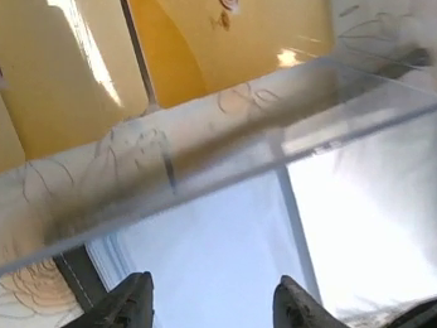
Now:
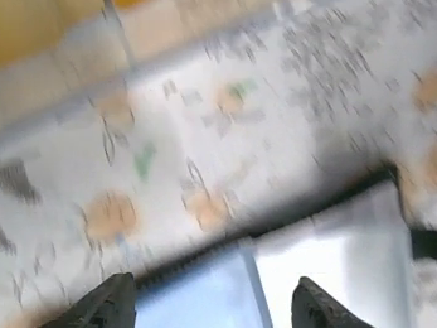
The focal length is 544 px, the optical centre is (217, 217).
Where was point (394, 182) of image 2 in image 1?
[430, 65]
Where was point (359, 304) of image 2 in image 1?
[398, 204]
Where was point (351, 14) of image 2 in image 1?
out of view
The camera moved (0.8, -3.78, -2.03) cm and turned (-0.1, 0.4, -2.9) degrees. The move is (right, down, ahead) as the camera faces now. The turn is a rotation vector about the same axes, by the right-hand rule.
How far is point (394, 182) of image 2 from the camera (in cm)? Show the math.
Same point in image 1: (430, 65)
Lens distortion: small
With the camera's turn undone = (430, 65) rotated by (0.1, -0.4, 2.9) degrees = (433, 75)
Disparity in y = 75 - 182 = -107 px
Pixels from centre = 75 - 217 = -142 px
Depth = (focal length × move down - pixels from centre × move ahead) / disparity = (544 × (-3.78) - (-142) × (-2.03)) / (-107) = (-2056.32 - 288.26) / (-107) = -2344.58 / (-107) = 21.9 cm
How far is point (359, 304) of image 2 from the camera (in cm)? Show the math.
Same point in image 1: (398, 204)
Lens distortion: small
With the camera's turn undone = (398, 204) rotated by (0.1, -0.4, 2.9) degrees = (394, 212)
Disparity in y = 212 - 304 = -92 px
Pixels from centre = 212 - 217 = -5 px
Depth = (focal length × move down - pixels from centre × move ahead) / disparity = (544 × (-3.78) - (-5) × (-2.03)) / (-92) = (-2056.32 - 10.15) / (-92) = -2066.47 / (-92) = 22.5 cm
